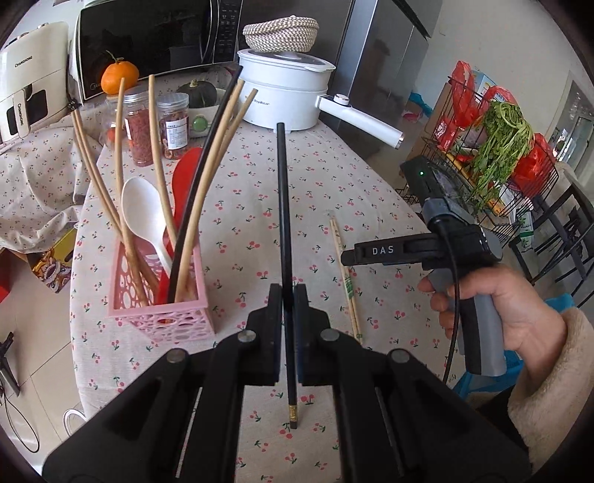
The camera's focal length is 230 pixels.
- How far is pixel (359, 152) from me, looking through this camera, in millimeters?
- 961 mm
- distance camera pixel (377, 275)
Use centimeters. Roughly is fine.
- 30 cm
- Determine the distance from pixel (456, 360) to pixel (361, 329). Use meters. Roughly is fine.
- 0.17 m
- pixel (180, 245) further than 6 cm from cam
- yes
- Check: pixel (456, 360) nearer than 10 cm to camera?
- no
